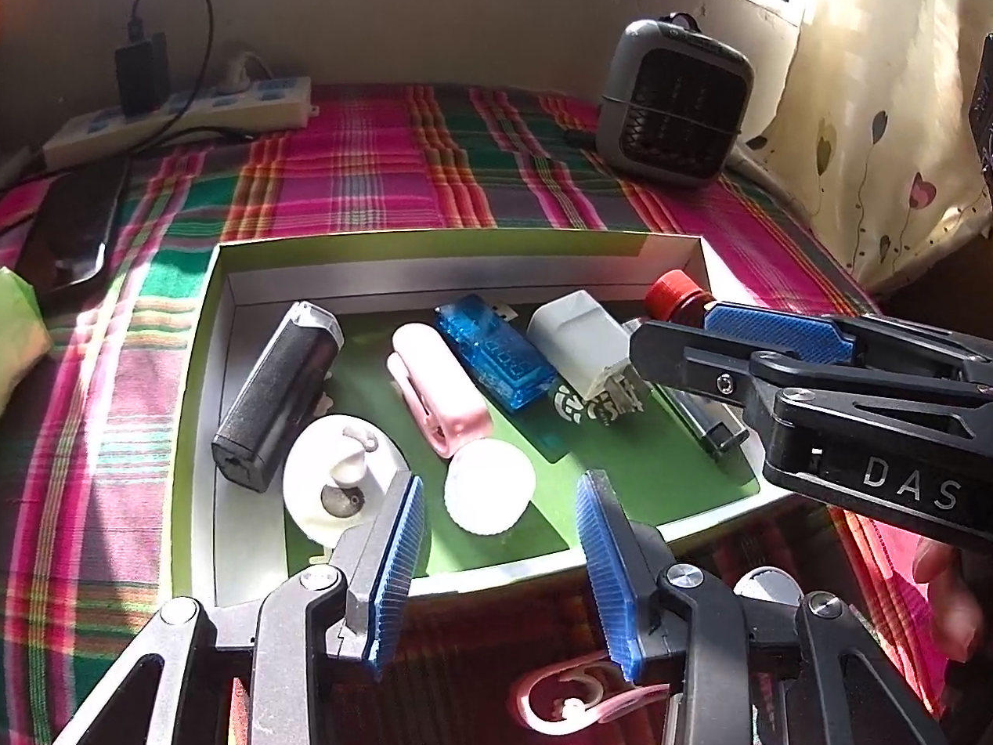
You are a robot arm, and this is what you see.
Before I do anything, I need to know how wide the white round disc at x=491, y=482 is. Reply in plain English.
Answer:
roughly 2.8cm
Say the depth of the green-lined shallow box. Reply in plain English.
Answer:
13.1cm or so.
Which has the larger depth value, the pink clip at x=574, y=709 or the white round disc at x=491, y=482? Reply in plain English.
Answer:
My answer is the white round disc.
